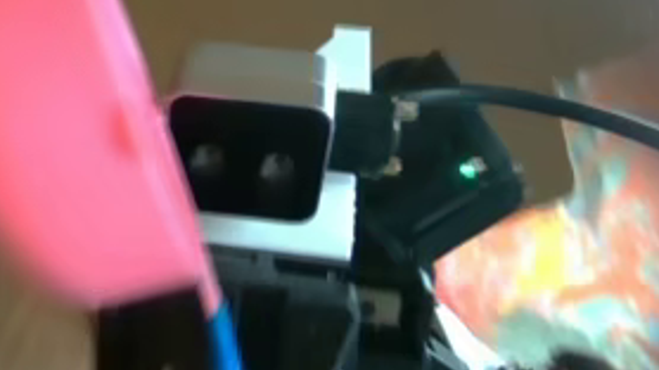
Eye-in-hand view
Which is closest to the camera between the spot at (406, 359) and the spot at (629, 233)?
spot at (406, 359)
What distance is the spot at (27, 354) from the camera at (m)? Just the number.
0.762
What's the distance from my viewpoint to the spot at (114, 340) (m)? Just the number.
0.233
